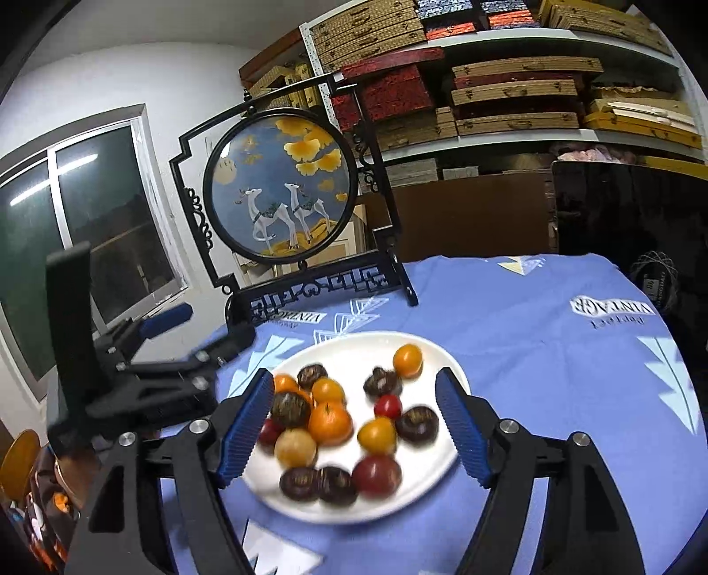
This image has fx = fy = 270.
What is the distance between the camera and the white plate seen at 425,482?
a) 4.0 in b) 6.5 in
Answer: b
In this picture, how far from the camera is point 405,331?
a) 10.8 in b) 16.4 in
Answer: b
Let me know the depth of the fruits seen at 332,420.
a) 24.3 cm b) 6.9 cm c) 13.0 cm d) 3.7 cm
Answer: a
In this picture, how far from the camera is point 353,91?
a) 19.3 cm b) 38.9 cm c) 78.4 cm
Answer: b
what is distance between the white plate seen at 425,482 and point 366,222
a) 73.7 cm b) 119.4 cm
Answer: b
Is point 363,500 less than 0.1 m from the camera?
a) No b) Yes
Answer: a
